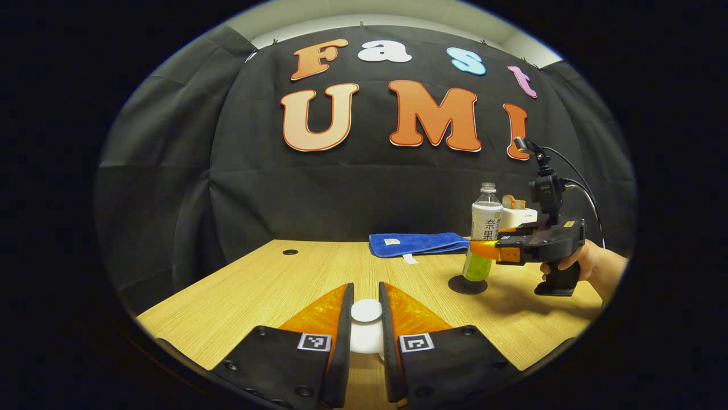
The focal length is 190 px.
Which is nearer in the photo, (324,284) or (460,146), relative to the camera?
(324,284)

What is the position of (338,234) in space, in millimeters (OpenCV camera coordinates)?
(-96, 113, 678)

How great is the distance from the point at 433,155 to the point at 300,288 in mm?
618

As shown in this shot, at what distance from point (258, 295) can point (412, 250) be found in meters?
0.449

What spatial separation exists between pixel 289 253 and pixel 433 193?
556 millimetres

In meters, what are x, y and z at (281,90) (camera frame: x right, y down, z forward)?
(-0.350, -0.566, 0.560)

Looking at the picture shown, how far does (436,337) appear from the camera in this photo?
0.063 meters

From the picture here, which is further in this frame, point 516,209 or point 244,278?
point 516,209

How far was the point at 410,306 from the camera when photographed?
10.5 centimetres

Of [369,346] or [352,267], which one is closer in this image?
[369,346]

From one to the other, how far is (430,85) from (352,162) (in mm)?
474

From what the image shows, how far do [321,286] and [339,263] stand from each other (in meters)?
0.134

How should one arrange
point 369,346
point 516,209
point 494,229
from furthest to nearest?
point 516,209 → point 494,229 → point 369,346

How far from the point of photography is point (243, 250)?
62.4 centimetres

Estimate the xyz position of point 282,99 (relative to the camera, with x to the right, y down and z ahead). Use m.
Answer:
(-0.334, -0.507, 0.565)

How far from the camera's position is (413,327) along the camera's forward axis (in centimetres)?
8.1

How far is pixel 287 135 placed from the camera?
1.965 ft

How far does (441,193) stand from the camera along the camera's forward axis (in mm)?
626

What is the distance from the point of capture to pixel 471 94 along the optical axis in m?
0.501

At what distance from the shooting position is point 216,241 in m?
0.542

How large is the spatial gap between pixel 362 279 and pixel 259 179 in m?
0.558

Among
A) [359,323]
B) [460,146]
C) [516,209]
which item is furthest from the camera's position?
[460,146]

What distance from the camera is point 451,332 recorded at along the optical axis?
0.064m
